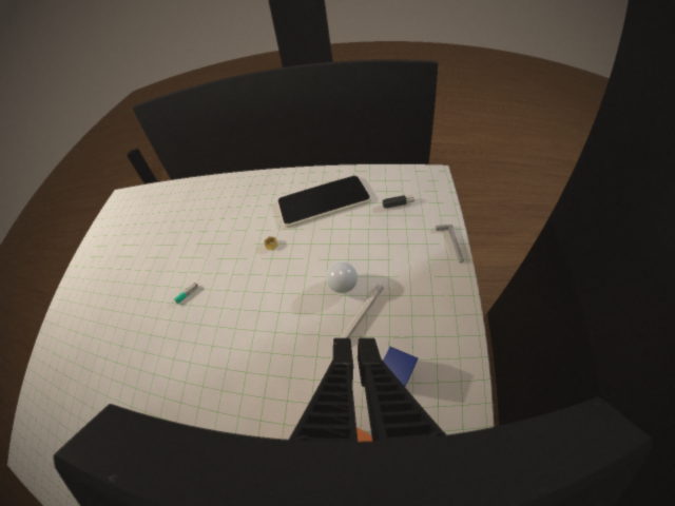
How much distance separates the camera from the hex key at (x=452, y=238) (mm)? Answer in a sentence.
The range from the camera to the hex key at (x=452, y=238) is 432 mm.

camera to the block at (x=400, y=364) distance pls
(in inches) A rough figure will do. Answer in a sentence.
The camera is separated from the block at (x=400, y=364) by 12 in.

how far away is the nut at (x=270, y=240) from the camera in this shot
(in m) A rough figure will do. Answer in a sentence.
The distance between the lens and the nut at (x=270, y=240) is 0.47 m.

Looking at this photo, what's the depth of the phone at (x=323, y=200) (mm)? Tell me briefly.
The phone at (x=323, y=200) is at a depth of 508 mm.

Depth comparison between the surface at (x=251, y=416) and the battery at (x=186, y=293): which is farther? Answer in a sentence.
In terms of distance to the camera, between the surface at (x=251, y=416) and the battery at (x=186, y=293) the larger belongs to the battery at (x=186, y=293).

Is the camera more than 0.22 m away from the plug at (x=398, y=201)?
yes

